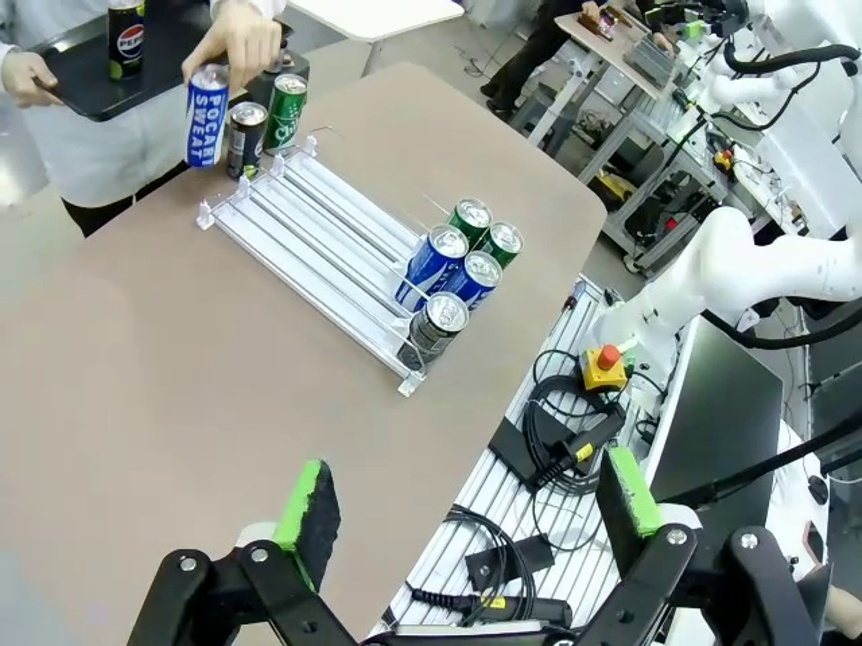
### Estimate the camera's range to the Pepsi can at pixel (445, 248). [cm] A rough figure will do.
Estimated at 57 cm.

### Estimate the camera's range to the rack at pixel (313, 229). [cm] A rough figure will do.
Estimated at 68 cm.

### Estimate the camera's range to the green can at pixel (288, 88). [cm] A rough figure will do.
Estimated at 63 cm.

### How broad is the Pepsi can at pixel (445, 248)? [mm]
49 mm, roughly.

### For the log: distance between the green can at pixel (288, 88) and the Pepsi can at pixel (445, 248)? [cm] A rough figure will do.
Approximately 35 cm.

